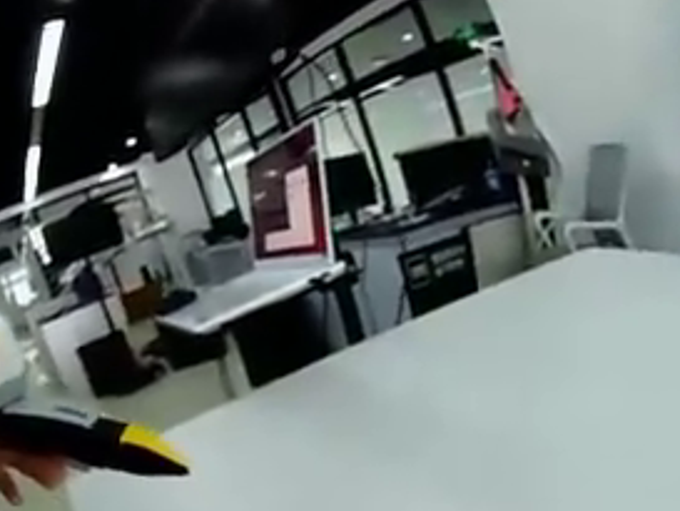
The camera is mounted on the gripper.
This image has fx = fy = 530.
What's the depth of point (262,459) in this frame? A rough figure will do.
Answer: 487 mm
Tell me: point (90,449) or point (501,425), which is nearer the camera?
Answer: point (90,449)
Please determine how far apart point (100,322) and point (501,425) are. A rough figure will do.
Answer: 3541 mm
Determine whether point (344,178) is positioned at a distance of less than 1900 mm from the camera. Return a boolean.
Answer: false
